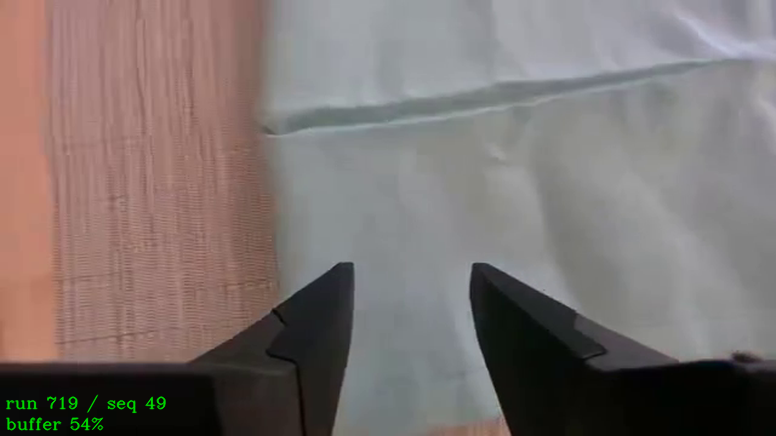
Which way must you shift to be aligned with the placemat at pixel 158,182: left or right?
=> left
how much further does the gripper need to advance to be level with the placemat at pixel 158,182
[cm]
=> 6.0
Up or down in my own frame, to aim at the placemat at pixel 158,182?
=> up
